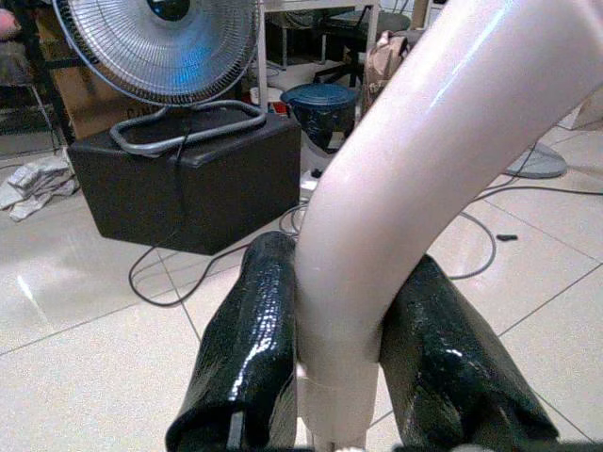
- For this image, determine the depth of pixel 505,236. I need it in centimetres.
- about 109.4 centimetres
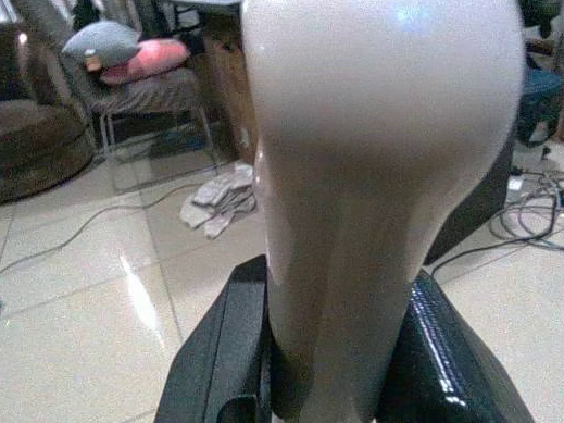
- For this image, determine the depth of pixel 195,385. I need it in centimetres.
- about 6.0 centimetres
